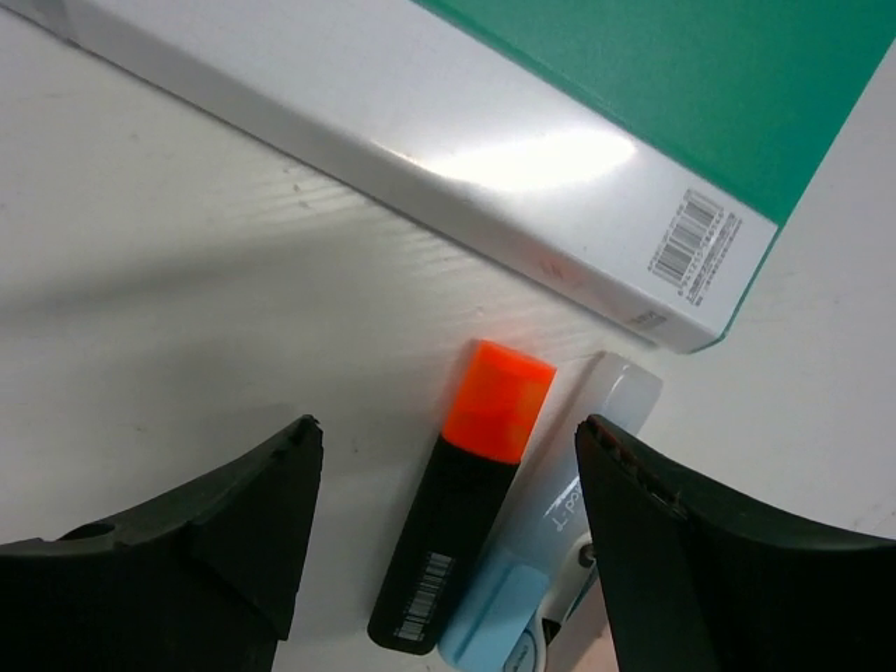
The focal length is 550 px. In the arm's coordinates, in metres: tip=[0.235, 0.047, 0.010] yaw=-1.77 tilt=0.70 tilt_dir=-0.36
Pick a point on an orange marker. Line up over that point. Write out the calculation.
Orange marker: pixel (469, 489)
Where the gripper would land: (436, 401)
Error right in the picture ≈ 0.008 m
Error up in the picture ≈ -0.025 m
Picture right, in the arm's axes = (cos(yaw), sin(yaw)) = (cos(-1.77), sin(-1.77)) = (-0.198, -0.980)
Picture up, in the arm's axes = (-sin(yaw), cos(yaw)) = (0.980, -0.198)
Move = error right · picture right + error up · picture up = 0.008 · (-0.198, -0.980) + (-0.025) · (0.980, -0.198) = (-0.026, -0.003) m
New position = tip + move = (0.235, 0.047) + (-0.026, -0.003) = (0.209, 0.044) m
Distance to move = √((-0.026)² + (-0.003)²) = 0.026 m
Lined up before moving (within 0.02 m)? 0.026 ≥ 0.02, so no
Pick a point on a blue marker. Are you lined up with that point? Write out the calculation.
Blue marker: pixel (538, 560)
Where the gripper would land: (436, 401)
Error right in the picture ≈ 0.031 m
Error up in the picture ≈ -0.051 m
Picture right, in the arm's axes = (cos(yaw), sin(yaw)) = (cos(-1.77), sin(-1.77)) = (-0.198, -0.980)
Picture up, in the arm's axes = (-sin(yaw), cos(yaw)) = (0.980, -0.198)
Move = error right · picture right + error up · picture up = 0.031 · (-0.198, -0.980) + (-0.051) · (0.980, -0.198) = (-0.056, -0.020) m
New position = tip + move = (0.235, 0.047) + (-0.056, -0.020) = (0.179, 0.027) m
Distance to move = √((-0.056)² + (-0.020)²) = 0.059 m
Lined up (within 0.02 m)? 0.059 ≥ 0.02, so no
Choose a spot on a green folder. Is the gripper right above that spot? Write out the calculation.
Green folder: pixel (672, 86)
Where the gripper would land: (436, 401)
Error right in the picture ≈ 0.060 m
Error up in the picture ≈ 0.090 m
Picture right, in the arm's axes = (cos(yaw), sin(yaw)) = (cos(-1.77), sin(-1.77)) = (-0.198, -0.980)
Picture up, in the arm's axes = (-sin(yaw), cos(yaw)) = (0.980, -0.198)
Move = error right · picture right + error up · picture up = 0.060 · (-0.198, -0.980) + 0.090 · (0.980, -0.198) = (0.076, -0.077) m
New position = tip + move = (0.235, 0.047) + (0.076, -0.077) = (0.311, -0.030) m
Distance to move = √(0.076² + (-0.077)²) = 0.108 m
Lined up (within 0.02 m)? 0.108 ≥ 0.02, so no
